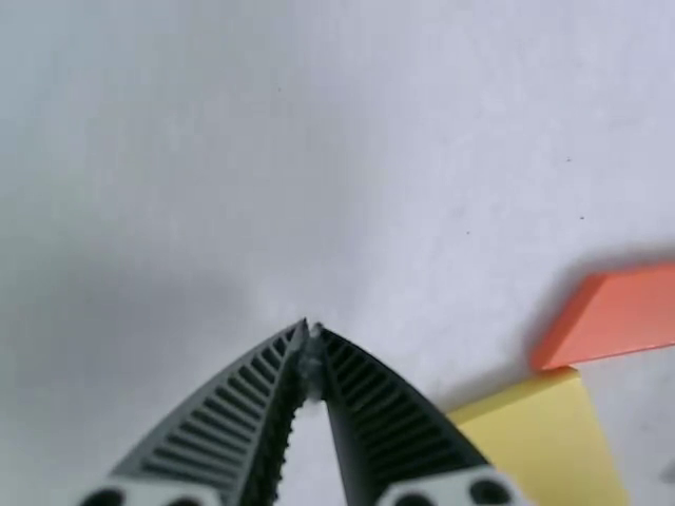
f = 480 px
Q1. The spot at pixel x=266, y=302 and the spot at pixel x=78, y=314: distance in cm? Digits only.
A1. 5.5

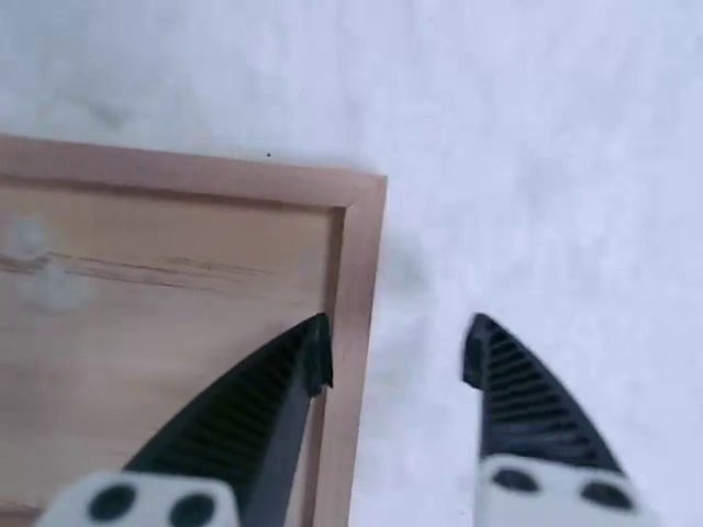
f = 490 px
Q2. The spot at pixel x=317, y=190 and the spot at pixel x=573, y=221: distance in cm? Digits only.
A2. 7.7

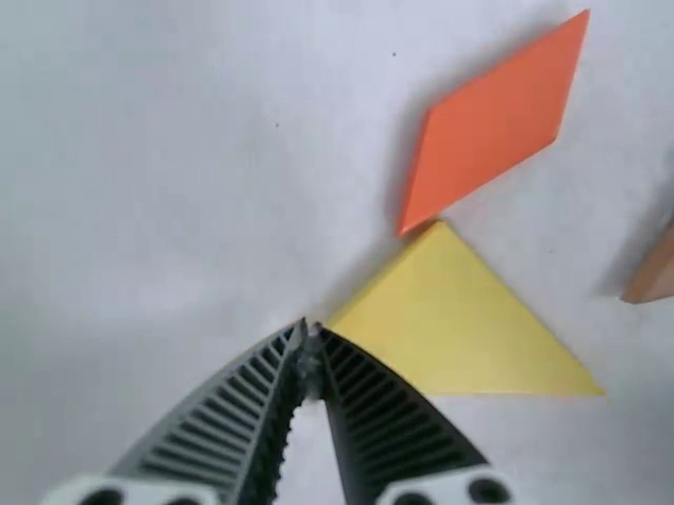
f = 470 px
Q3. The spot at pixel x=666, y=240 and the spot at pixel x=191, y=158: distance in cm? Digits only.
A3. 13.6

